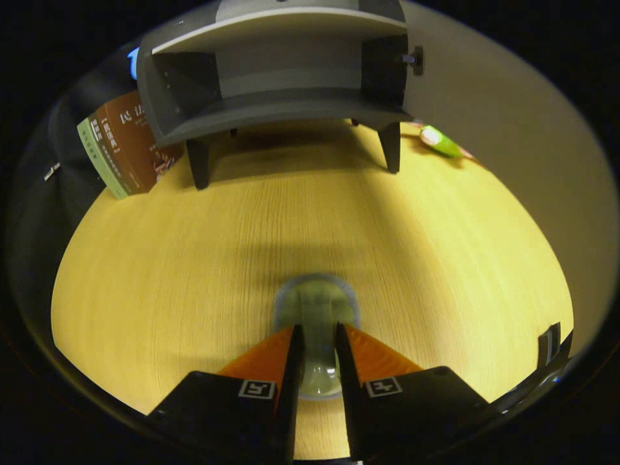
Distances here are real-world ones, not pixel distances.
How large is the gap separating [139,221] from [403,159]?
50.7cm

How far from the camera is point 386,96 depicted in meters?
0.264

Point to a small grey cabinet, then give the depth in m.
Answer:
[280, 84], 0.370 m

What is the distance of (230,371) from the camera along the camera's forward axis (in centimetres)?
7.8

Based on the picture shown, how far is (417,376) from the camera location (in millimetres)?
61

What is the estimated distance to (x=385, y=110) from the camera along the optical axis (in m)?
0.225

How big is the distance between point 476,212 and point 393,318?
24.0 cm

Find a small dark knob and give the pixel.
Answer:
(414,60)

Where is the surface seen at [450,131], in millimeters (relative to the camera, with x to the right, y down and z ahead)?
(137, -118, 153)

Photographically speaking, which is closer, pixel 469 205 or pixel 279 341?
pixel 279 341

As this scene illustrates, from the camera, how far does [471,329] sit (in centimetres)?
15.5

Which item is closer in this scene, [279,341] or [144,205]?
[279,341]

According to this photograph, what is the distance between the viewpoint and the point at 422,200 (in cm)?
27.8

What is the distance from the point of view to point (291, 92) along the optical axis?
32.9cm

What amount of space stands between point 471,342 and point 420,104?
31.7cm

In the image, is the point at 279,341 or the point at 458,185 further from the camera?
the point at 458,185

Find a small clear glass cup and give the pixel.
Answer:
(316, 310)

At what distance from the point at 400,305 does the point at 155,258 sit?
1.039 feet

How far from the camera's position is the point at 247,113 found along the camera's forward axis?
0.230m

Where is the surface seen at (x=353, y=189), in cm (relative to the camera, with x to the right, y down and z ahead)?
(6.2, -7.2, 29.6)
